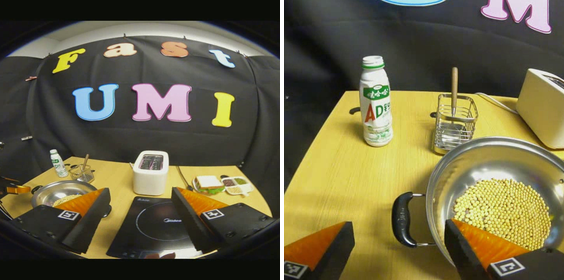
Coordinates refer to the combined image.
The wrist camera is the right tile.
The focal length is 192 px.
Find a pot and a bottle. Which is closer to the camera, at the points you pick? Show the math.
Pot: at (510, 198), depth: about 26.7 cm
Bottle: at (376, 101), depth: about 32.6 cm
Depths: 26.7 < 32.6
Closer: pot
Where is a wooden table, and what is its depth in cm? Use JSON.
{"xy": [349, 170], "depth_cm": 34.0}
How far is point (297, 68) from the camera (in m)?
0.56
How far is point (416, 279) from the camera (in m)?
0.18
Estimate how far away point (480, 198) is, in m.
0.27
